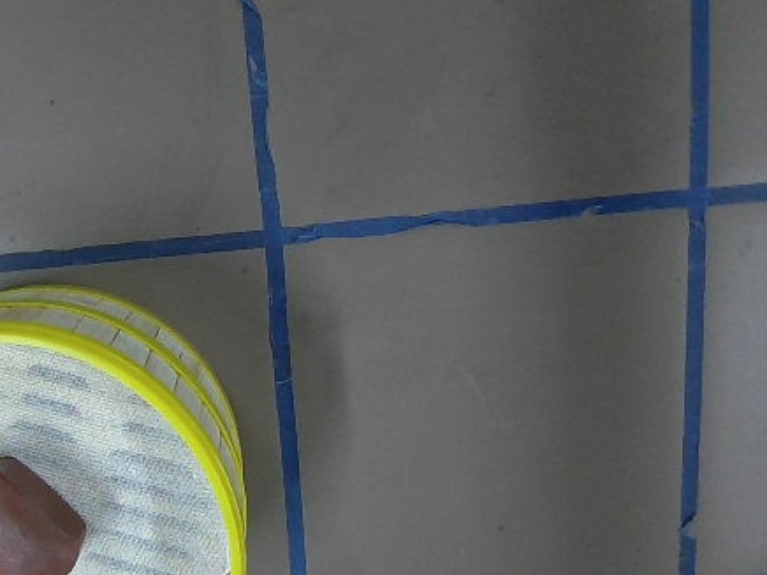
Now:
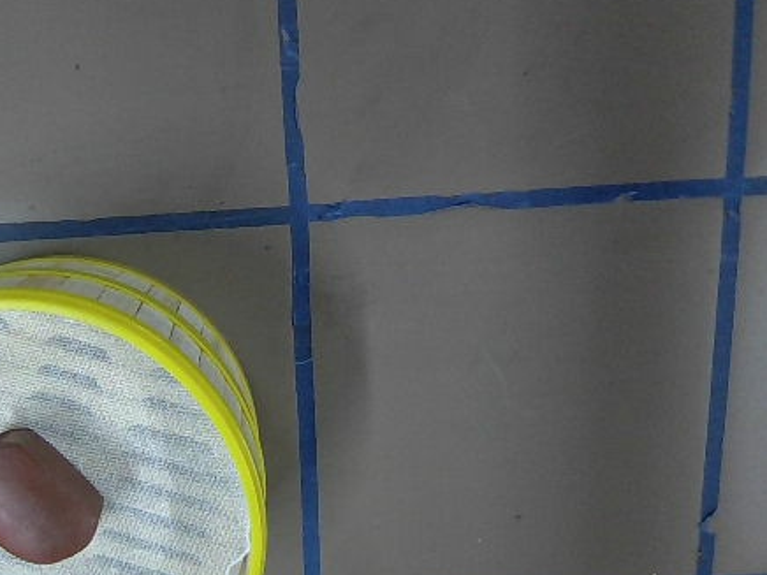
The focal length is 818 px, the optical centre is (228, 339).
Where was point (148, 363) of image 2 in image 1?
[124, 390]
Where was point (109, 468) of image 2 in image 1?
[91, 493]
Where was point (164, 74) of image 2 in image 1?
[137, 106]
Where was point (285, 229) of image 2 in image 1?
[261, 252]
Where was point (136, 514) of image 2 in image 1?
[119, 537]
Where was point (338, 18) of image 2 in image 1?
[304, 47]
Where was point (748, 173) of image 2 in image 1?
[711, 183]
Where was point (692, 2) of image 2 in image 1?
[648, 20]
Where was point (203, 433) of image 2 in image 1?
[181, 456]
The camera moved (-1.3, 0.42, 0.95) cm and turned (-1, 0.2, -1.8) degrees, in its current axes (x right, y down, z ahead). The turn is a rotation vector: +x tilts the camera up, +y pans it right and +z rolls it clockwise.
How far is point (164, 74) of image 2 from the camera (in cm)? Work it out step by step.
In image 1: (137, 106)
Lens distortion: small
With the camera's turn undone = (137, 106) rotated by (1, -0.2, 1.8) degrees = (141, 88)
Disparity in x = 141 - 164 = -23 px
Pixels from centre = 141 - 228 = -87 px
Depth = (focal length × move right - pixels from centre × move ahead) / disparity = (818 × (-1.3) - (-87) × 0.95) / (-23) = (-1063.4 - (-82.65)) / (-23) = -980.75 / (-23) = 42.6 cm
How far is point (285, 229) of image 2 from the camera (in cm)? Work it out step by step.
In image 1: (261, 252)
Lens distortion: small
With the camera's turn undone = (261, 252) rotated by (1, -0.2, 1.8) degrees = (261, 239)
Disparity in x = 261 - 285 = -24 px
Pixels from centre = 261 - 228 = 33 px
Depth = (focal length × move right - pixels from centre × move ahead) / disparity = (818 × (-1.3) - 33 × 0.95) / (-24) = (-1063.4 - 31.35) / (-24) = -1094.75 / (-24) = 45.6 cm
